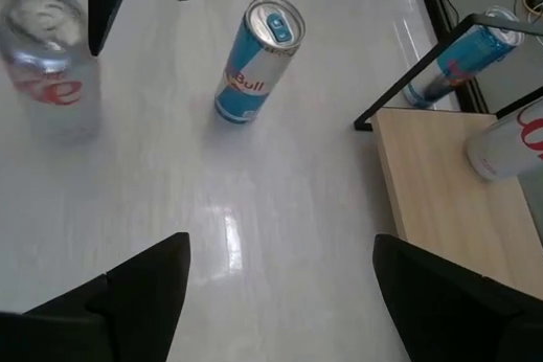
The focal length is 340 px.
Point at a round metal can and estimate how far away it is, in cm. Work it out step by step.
Pixel: (533, 139)
Edge pixels: (520, 110), (540, 164)
Apparent size = √((540 − 520)² + (164 − 110)²) = 58 px
True size ≈ 6.1 cm
Distance = focal length × true size / apparent size = 340 × 6.1 / 58 = 35.8 cm
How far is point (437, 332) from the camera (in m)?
0.07
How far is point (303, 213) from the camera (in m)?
0.38
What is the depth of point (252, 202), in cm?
37.0
